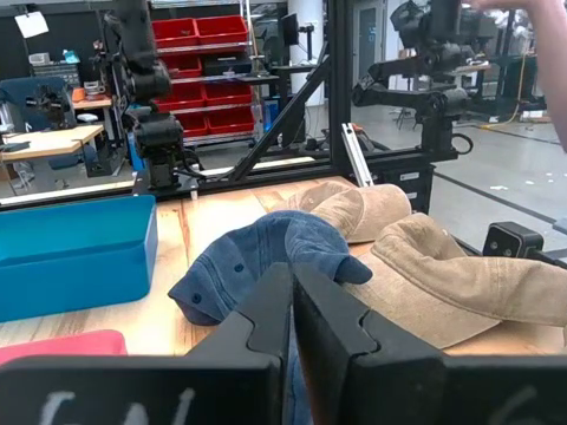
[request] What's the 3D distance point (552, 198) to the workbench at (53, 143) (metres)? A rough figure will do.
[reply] 3.6 m
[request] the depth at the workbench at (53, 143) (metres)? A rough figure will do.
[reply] 2.0 m
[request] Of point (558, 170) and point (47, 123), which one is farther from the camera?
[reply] point (558, 170)
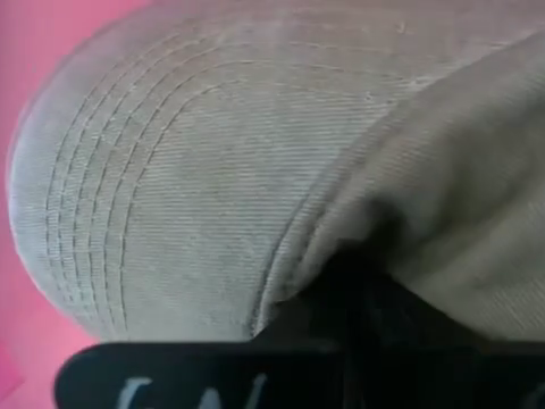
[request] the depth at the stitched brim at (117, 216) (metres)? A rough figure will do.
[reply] 0.1 m
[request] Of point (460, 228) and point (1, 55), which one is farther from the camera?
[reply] point (1, 55)
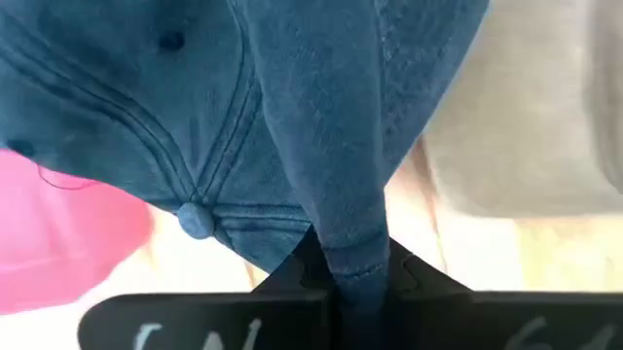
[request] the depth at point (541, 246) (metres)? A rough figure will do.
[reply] 0.2 m
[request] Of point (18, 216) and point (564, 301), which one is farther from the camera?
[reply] point (18, 216)
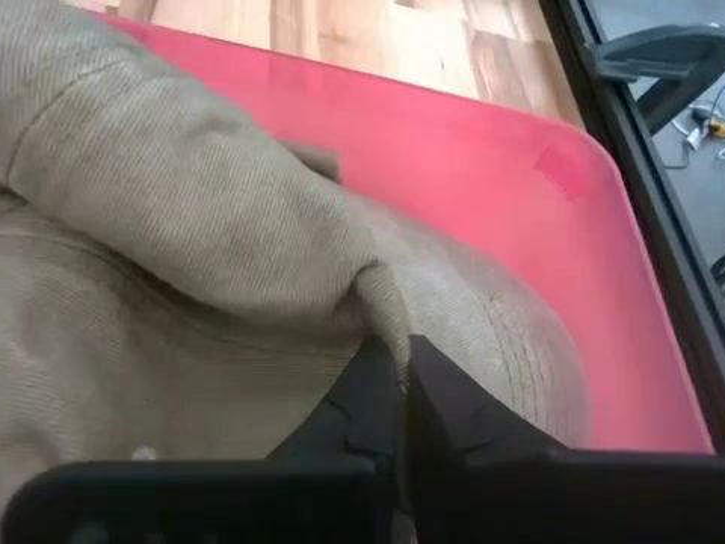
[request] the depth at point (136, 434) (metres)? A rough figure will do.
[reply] 0.1 m
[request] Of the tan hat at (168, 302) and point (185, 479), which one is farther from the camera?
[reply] the tan hat at (168, 302)
